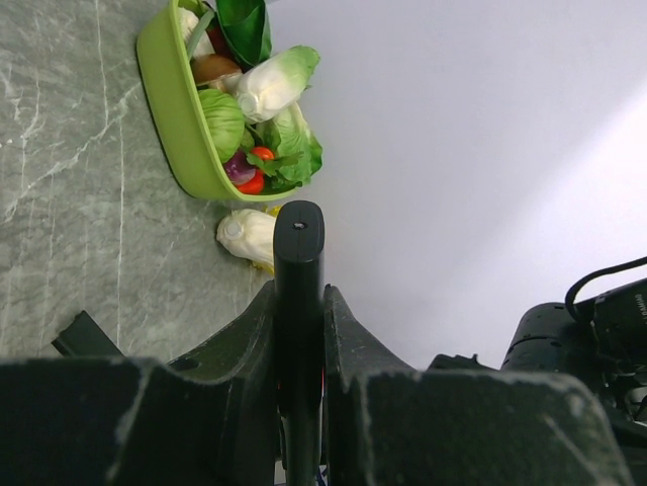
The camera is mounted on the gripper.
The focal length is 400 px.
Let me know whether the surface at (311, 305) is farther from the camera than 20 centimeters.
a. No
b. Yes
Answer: a.
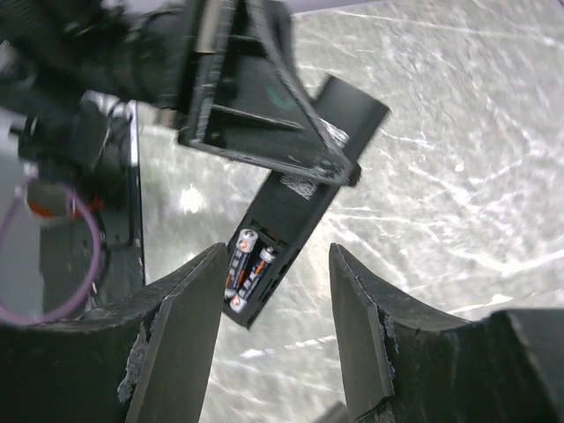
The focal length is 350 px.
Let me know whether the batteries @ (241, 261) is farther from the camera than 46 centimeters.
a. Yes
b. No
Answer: b.
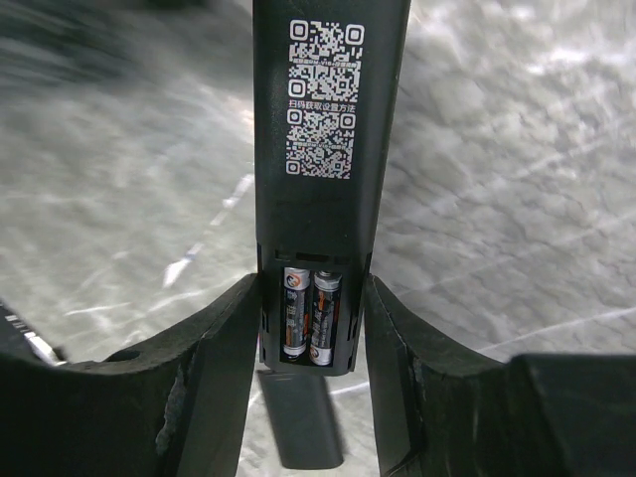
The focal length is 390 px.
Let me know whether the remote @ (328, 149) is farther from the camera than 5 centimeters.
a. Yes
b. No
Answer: a.
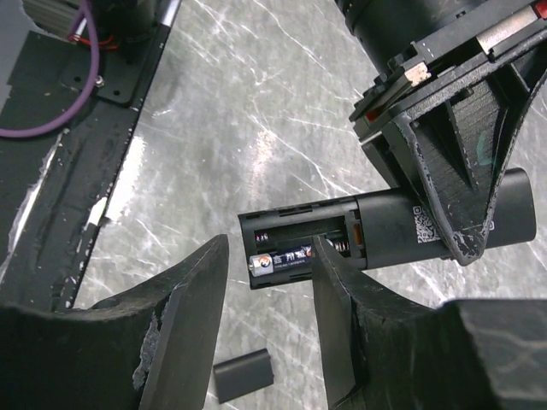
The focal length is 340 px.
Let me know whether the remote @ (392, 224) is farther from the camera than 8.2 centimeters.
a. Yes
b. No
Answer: a.
